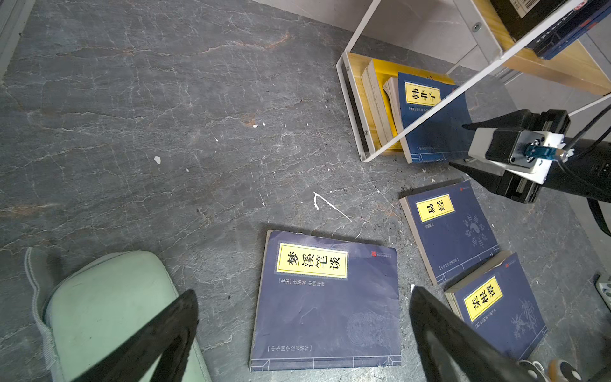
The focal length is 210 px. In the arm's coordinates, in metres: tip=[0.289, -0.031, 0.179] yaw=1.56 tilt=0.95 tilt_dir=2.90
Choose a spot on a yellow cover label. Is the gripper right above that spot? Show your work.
Yellow cover label: at (300, 259)
Where the gripper would land: (255, 297)
Error right in the picture ~ 0.049 m
Error up in the picture ~ 0.039 m
Picture right, in the arm's axes = (cos(yaw), sin(yaw)) = (cos(1.56), sin(1.56)) = (0.011, 1.000)
Picture up, in the arm's axes = (-sin(yaw), cos(yaw)) = (-1.000, 0.011)
Move = error right * picture right + error up * picture up = 0.049 * (0.011, 1.000) + 0.039 * (-1.000, 0.011) = (-0.038, 0.049) m
Target = tip + move = (0.289, -0.031) + (-0.038, 0.049) = (0.251, 0.018) m
Distance to move = sqrt((-0.038)**2 + 0.049**2) = 0.062 m
Lined up (within 0.02 m)? 0.062 >= 0.02, so no
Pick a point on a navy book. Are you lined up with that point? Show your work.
Navy book: at (327, 305)
Where the gripper would land: (255, 297)
Error right in the picture ~ 0.086 m
Error up in the picture ~ -0.009 m
Picture right, in the arm's axes = (cos(yaw), sin(yaw)) = (cos(1.56), sin(1.56)) = (0.011, 1.000)
Picture up, in the arm's axes = (-sin(yaw), cos(yaw)) = (-1.000, 0.011)
Move = error right * picture right + error up * picture up = 0.086 * (0.011, 1.000) + (-0.009) * (-1.000, 0.011) = (0.010, 0.086) m
Target = tip + move = (0.289, -0.031) + (0.010, 0.086) = (0.299, 0.055) m
Distance to move = sqrt(0.010**2 + 0.086**2) = 0.087 m
Lined up (within 0.02 m)? 0.087 >= 0.02, so no
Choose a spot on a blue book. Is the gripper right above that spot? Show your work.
Blue book: at (491, 299)
Where the gripper would land: (255, 297)
Error right in the picture ~ 0.372 m
Error up in the picture ~ -0.006 m
Picture right, in the arm's axes = (cos(yaw), sin(yaw)) = (cos(1.56), sin(1.56)) = (0.011, 1.000)
Picture up, in the arm's axes = (-sin(yaw), cos(yaw)) = (-1.000, 0.011)
Move = error right * picture right + error up * picture up = 0.372 * (0.011, 1.000) + (-0.006) * (-1.000, 0.011) = (0.010, 0.372) m
Target = tip + move = (0.289, -0.031) + (0.010, 0.372) = (0.299, 0.341) m
Distance to move = sqrt(0.010**2 + 0.372**2) = 0.372 m
Lined up (within 0.02 m)? 0.372 >= 0.02, so no
